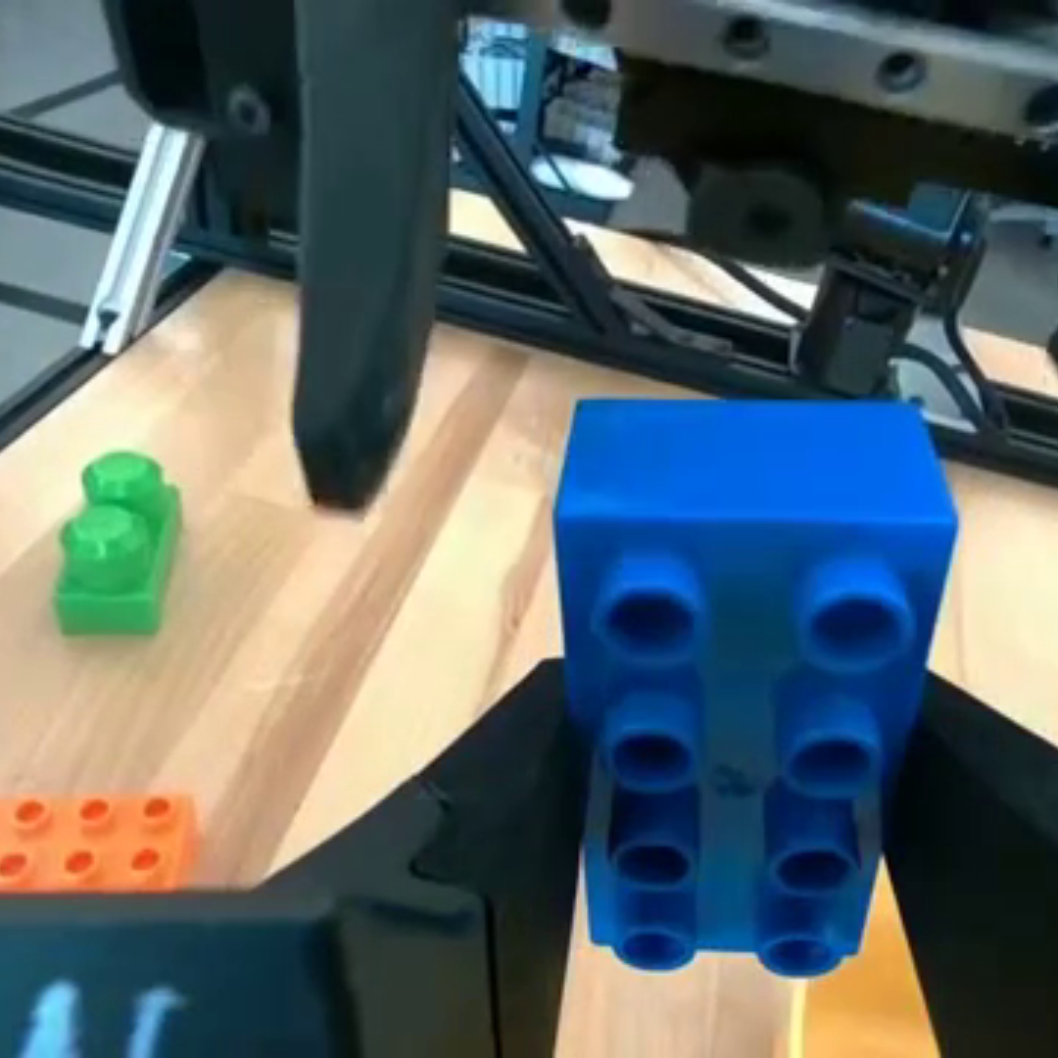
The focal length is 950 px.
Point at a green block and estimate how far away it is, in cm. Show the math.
Location: (124, 530)
Edges: (109, 631), (127, 453)
Size in the image = sqrt((127 - 109)^2 + (631 - 453)^2) = 179 px
Real size: about 6.3 cm
Depth = focal length * real size / size in the image = 950 * 6.3 / 179 = 33.4 cm
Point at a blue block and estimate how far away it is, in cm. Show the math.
Location: (756, 515)
Edges: (568, 685), (921, 690)
Size in the image = sqrt((921 - 568)^2 + (690 - 685)^2) = 353 px
Real size: about 3.2 cm
Depth = focal length * real size / size in the image = 950 * 3.2 / 353 = 8.6 cm
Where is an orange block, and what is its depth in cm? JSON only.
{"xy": [19, 841], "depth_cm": 24.7}
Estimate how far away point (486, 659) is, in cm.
35.1
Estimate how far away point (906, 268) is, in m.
0.474
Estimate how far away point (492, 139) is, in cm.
47.0
